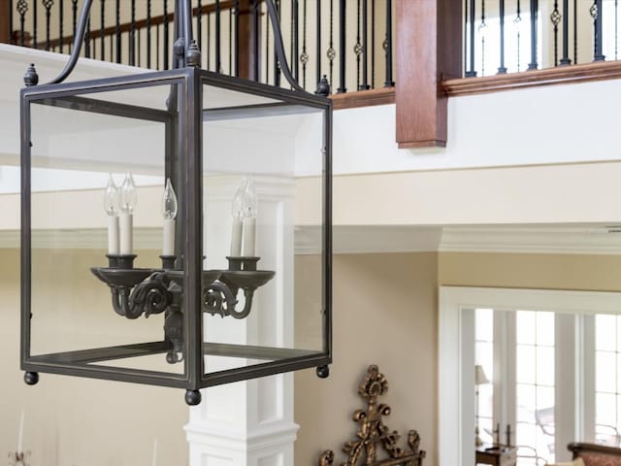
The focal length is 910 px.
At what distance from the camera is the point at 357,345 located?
184 inches

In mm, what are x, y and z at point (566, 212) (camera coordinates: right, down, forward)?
(810, -66, 2896)

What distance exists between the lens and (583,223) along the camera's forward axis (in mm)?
2973

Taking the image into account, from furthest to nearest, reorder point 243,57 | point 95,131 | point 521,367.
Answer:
point 521,367 → point 243,57 → point 95,131

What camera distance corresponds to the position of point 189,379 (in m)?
1.42

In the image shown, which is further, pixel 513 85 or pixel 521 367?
pixel 521 367

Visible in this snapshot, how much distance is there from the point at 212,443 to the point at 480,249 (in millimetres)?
2054

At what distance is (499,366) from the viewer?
28.5 ft

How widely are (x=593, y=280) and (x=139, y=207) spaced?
12.4 feet

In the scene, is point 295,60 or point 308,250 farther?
point 295,60

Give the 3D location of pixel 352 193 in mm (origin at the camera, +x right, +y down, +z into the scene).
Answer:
(157, -146, 3395)

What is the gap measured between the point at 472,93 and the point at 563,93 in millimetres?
313

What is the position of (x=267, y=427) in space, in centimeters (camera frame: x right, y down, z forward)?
(-18, 82, 383)

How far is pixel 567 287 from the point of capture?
4938 millimetres

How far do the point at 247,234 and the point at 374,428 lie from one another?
3411 mm

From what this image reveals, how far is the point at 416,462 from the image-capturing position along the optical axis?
5.10m

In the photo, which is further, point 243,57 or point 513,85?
point 243,57

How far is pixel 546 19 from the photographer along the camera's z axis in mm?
6680

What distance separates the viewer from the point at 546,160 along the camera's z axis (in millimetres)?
2910

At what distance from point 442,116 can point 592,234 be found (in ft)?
6.33

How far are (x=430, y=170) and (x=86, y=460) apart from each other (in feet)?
9.44

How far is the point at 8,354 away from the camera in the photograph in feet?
19.4

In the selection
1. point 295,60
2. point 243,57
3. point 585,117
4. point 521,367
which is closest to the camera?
point 585,117
